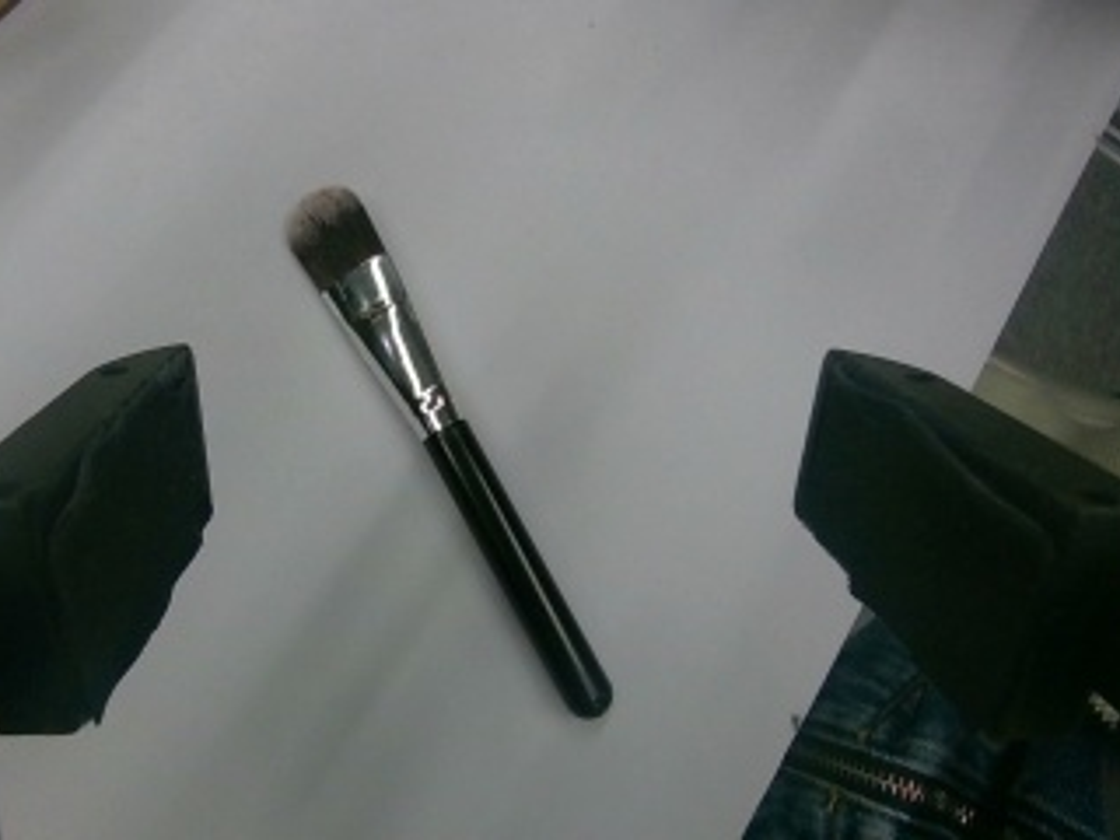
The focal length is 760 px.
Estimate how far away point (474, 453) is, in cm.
18.4
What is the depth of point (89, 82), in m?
0.20
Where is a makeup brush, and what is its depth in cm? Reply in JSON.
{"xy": [463, 463], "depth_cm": 18.3}
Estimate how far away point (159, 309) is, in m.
0.19
